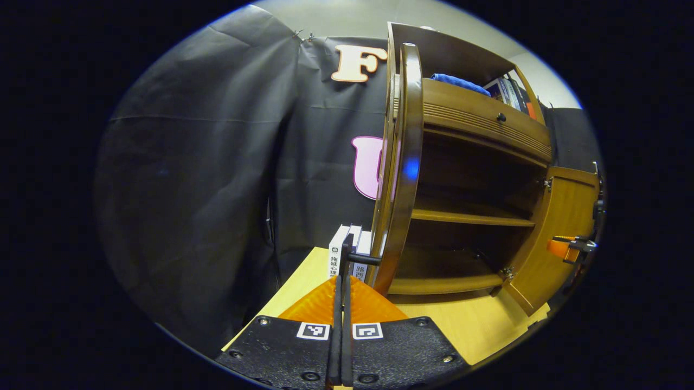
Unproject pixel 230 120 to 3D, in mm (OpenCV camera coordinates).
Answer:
(-317, -240, 350)

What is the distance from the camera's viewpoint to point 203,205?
32.9 centimetres

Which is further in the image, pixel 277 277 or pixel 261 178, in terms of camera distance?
pixel 277 277

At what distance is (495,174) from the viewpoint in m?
0.563

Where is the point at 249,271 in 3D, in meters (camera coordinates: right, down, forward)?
(-0.391, 0.334, 0.561)

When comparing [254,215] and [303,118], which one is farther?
[303,118]

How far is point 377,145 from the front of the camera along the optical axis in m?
0.728

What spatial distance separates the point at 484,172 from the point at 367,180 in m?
0.550

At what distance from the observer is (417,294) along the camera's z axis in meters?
0.530

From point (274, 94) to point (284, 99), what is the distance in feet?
0.174

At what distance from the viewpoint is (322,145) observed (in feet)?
2.402

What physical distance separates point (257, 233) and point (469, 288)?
83.0 cm

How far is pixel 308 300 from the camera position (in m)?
0.092

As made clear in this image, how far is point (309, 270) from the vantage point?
656mm

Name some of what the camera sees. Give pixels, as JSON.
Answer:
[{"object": "worktop", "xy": [471, 330]}, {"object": "dark bar handle", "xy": [364, 259]}]

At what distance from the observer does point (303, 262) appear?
0.714 meters

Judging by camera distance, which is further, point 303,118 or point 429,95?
point 303,118

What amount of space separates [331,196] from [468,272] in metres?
0.728
